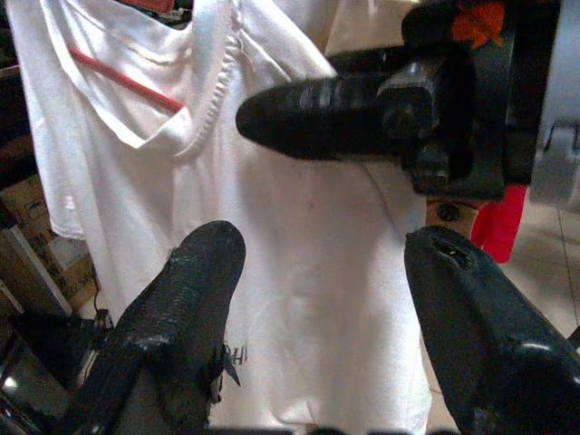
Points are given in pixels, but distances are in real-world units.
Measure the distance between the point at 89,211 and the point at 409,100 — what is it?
391mm

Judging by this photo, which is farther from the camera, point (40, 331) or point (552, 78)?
point (40, 331)

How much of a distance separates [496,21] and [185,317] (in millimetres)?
96

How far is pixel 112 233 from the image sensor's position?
396 millimetres

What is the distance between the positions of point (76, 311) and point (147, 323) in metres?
1.06

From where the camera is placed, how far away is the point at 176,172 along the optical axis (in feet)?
0.73

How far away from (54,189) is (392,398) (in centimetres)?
40.6

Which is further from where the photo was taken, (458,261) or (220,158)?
(220,158)

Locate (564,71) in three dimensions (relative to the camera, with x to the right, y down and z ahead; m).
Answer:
(0.066, -0.036, 0.089)

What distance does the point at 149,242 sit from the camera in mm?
378

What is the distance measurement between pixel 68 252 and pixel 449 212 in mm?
1013

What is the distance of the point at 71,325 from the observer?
0.89 meters

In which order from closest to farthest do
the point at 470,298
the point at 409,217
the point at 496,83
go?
the point at 470,298
the point at 496,83
the point at 409,217

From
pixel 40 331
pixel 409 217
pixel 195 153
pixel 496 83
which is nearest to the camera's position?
pixel 496 83

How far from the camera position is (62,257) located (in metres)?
0.92

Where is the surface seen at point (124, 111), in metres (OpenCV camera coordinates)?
(-0.124, -0.080, 0.272)

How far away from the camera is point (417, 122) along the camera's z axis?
0.320 ft

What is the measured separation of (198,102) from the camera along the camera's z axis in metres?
0.20

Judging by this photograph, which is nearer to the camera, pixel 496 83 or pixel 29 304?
pixel 496 83

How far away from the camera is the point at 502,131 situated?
10.3cm

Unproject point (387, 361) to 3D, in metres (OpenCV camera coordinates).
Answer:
(0.053, 0.079, 0.203)

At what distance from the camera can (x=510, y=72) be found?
8.8 centimetres
